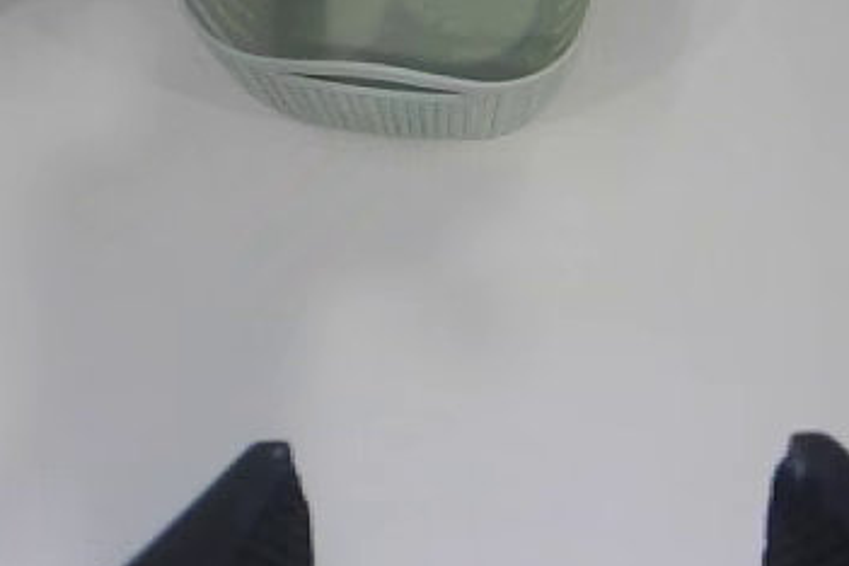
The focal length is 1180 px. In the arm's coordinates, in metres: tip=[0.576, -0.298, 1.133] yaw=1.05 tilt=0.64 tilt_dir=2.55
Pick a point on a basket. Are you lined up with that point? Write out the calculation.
Basket: pixel (380, 8)
Spot straight below the gripper: (472, 476)
Gap right in the image: about -0.039 m
Gap up in the image: about 0.201 m
Image right, in the arm's axes = (cos(yaw), sin(yaw)) = (cos(1.05), sin(1.05)) = (0.498, 0.867)
Image up, in the arm's axes = (-sin(yaw), cos(yaw)) = (-0.867, 0.498)
Move = gap right * image right + gap up * image up = -0.039 * (0.498, 0.867) + 0.201 * (-0.867, 0.498) = (-0.194, 0.066) m
Goal = tip + move = (0.576, -0.298) + (-0.194, 0.066) = (0.382, -0.232) m
Length of the move = sqrt((-0.194)^2 + 0.066^2) = 0.205 m
Lined up (within 0.02 m)? 0.205 >= 0.02, so no
